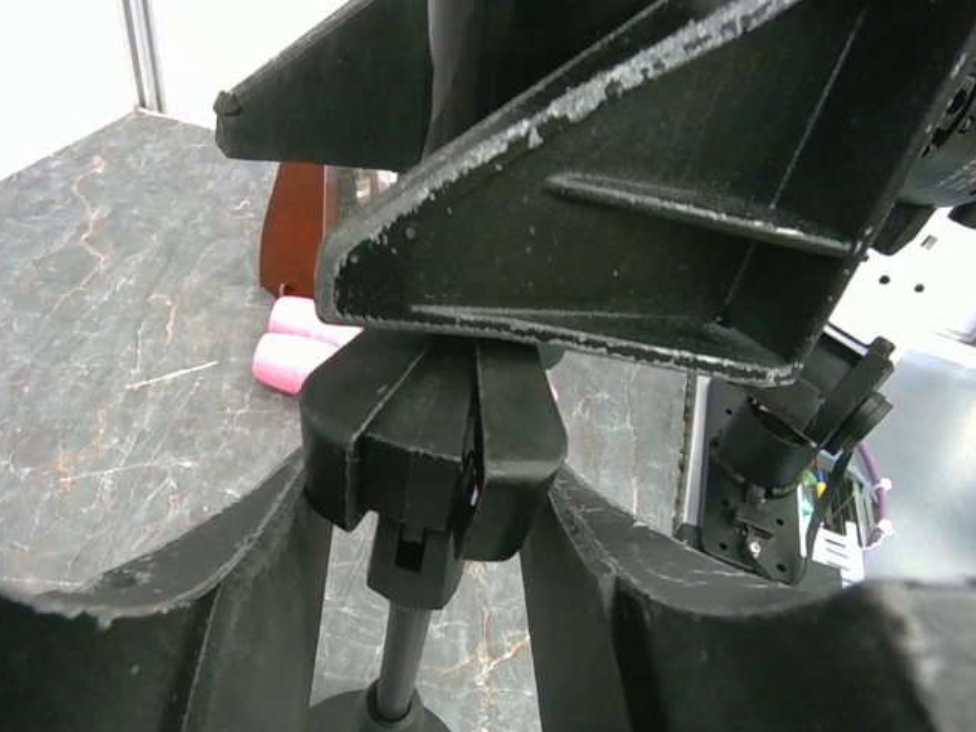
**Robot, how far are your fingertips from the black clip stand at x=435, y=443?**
5.4cm

